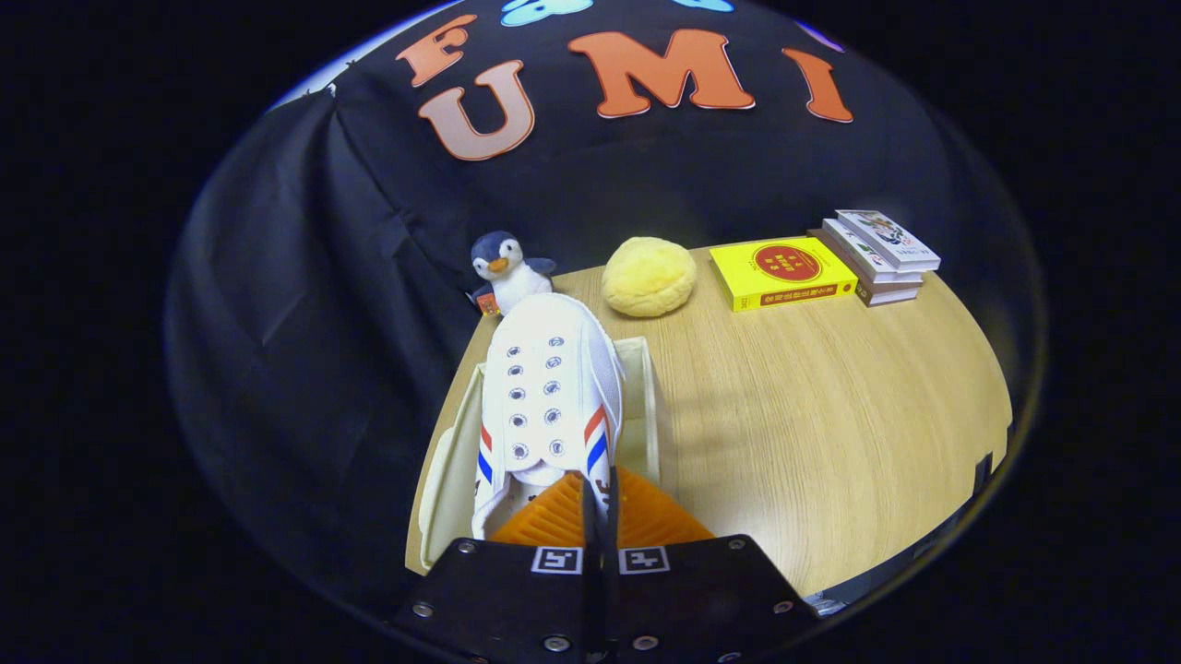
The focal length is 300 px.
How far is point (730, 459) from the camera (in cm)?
33.0
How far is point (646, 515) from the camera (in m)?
0.095
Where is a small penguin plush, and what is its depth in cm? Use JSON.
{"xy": [506, 269], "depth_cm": 54.8}
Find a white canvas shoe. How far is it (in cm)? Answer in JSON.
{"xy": [546, 387], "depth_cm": 15.5}
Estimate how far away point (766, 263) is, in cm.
51.9
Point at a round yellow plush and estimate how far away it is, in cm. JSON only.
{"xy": [650, 275], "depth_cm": 48.3}
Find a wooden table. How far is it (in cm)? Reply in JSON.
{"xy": [830, 415], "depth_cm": 31.7}
